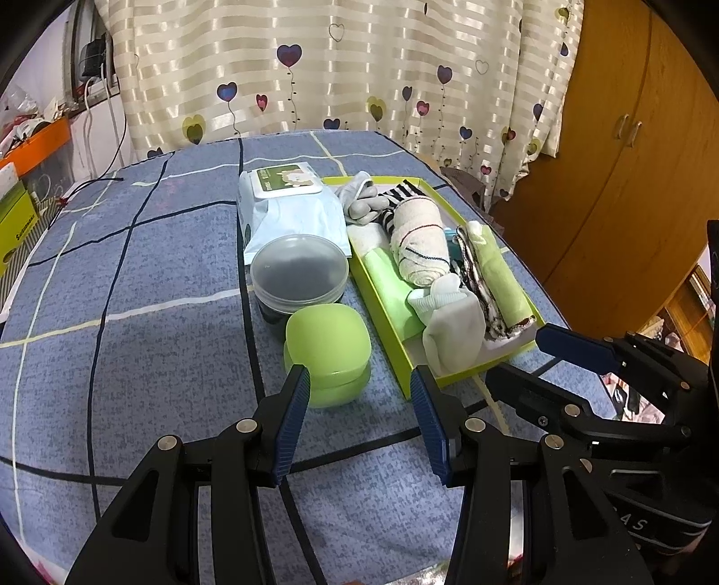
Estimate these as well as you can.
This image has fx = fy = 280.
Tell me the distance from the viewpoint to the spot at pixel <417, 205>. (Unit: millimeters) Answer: I'd say 232 millimeters.
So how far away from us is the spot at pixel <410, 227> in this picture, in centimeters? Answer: I'd say 22.1 centimeters.
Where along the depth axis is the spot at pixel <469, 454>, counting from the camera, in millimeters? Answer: Approximately 69 millimeters.
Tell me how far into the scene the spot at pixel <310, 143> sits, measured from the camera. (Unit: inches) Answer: Its depth is about 20.0 inches.
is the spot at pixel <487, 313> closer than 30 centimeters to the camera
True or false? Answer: True.
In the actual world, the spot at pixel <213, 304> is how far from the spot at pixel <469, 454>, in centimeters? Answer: I get 23.1 centimeters.
